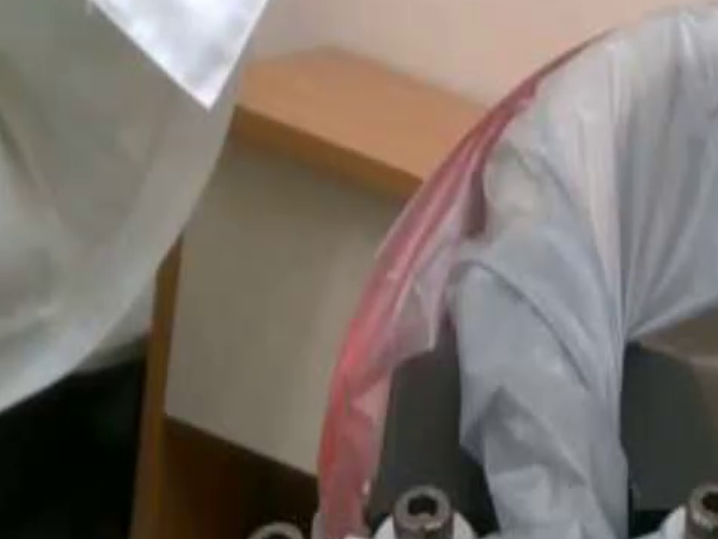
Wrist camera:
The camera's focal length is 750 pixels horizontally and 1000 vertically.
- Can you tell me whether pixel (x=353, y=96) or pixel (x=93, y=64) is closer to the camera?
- Pixel (x=93, y=64).
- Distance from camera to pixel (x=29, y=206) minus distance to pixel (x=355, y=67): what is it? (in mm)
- About -359 mm.
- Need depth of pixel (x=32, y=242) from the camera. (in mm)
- About 324 mm.
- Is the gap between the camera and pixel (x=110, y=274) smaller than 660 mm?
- Yes.
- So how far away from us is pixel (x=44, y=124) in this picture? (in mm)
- About 313 mm.
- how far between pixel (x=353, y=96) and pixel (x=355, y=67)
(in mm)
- About 134 mm.
